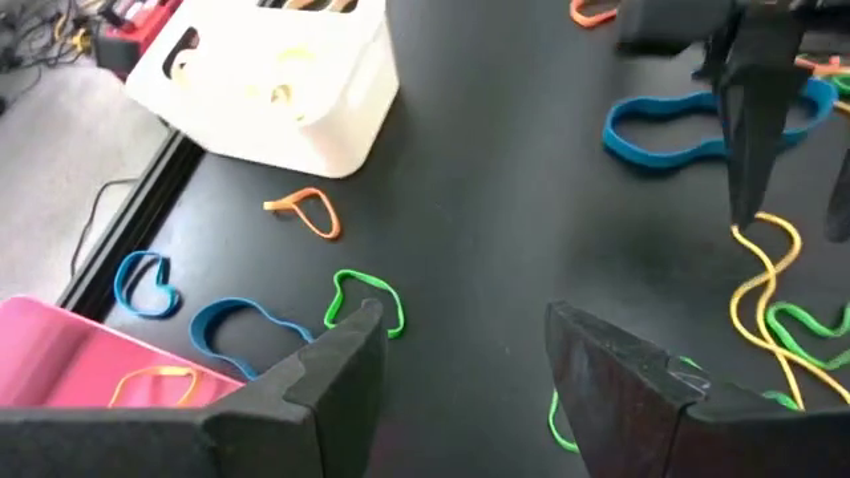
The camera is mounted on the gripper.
Does dragging the white basket near (279, 97) rightward take it away from the middle of the image?
No.

Where should a text box go to avoid covering the white basket near (279, 97), left or right?
Right.

Does a leftward nudge carry the pink basket near (69, 359) away from the centre or toward the centre of the image?
Away from the centre.

